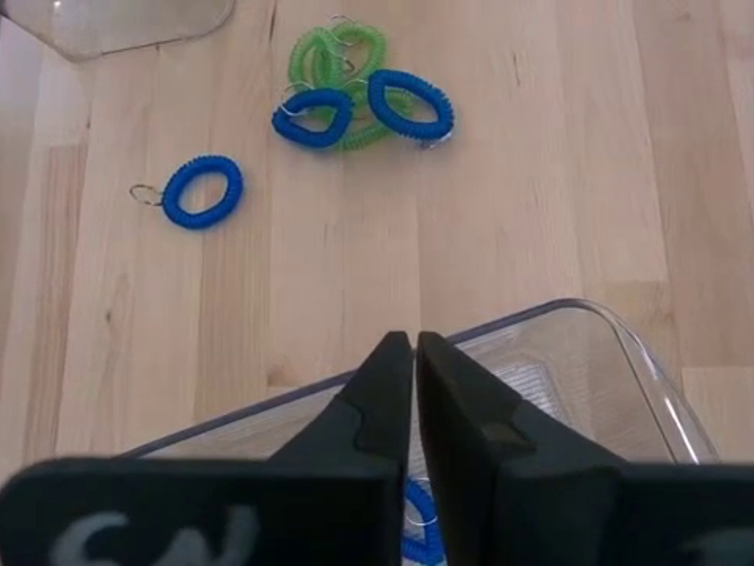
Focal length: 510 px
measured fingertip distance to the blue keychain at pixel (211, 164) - 273 mm
